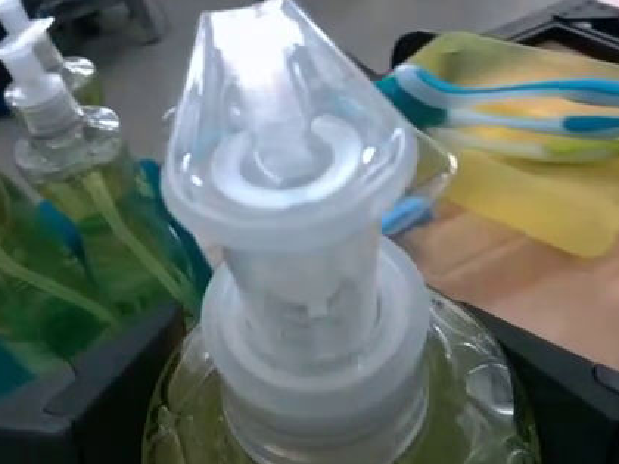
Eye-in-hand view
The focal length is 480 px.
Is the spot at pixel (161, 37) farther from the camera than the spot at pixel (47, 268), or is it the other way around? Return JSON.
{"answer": "spot at pixel (161, 37)"}
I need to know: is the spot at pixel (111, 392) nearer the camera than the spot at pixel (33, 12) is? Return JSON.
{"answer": true}
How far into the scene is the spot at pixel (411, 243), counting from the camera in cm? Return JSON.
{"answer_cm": 44.1}
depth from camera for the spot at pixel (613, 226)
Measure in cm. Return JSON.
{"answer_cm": 40.0}
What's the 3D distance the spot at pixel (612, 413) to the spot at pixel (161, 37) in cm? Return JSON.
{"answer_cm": 344.6}
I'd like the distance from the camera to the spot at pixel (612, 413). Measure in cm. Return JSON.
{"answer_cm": 6.3}
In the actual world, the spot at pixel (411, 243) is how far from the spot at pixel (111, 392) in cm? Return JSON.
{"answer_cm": 39.2}
